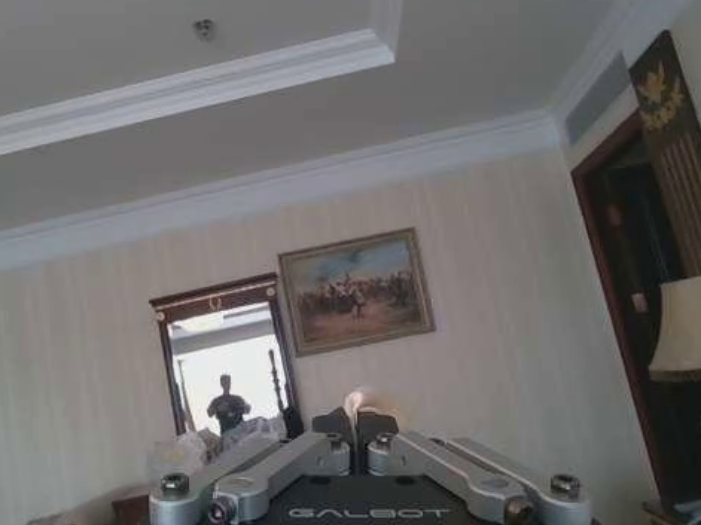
Q1. How far is it from the spot at pixel 593,11 over to the spot at pixel 520,103 (m)? Answer in JSON.
A1. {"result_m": 0.82}

Q2. How far is it from the spot at pixel 515,15 over to the spot at pixel 60,391 (m)? Answer in JSON.
A2. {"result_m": 3.08}

Q3. How far is it from the spot at pixel 85,387 over to the spot at pixel 45,327 (m)? Answer in JSON.
A3. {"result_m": 0.44}

Q4. Along the viewing direction, how far away is the spot at pixel 520,103 (m)? Answer in JSON.
A4. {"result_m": 3.35}

Q5. What's the depth of the spot at pixel 45,327 in this frame (m)? Answer in JSON.
A5. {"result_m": 3.37}

Q6. Work out whether the spot at pixel 243,420 or the spot at pixel 515,15 is the more distant one. Answer in JSON.
A6. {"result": "spot at pixel 243,420"}

Q7. Which is closest to the camera between the spot at pixel 85,387 and the spot at pixel 593,11? Answer in JSON.
A7. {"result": "spot at pixel 593,11"}

Q8. Estimate the camera's range to the spot at pixel 60,391. Give it in m. Answer in JSON.
A8. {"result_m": 3.30}

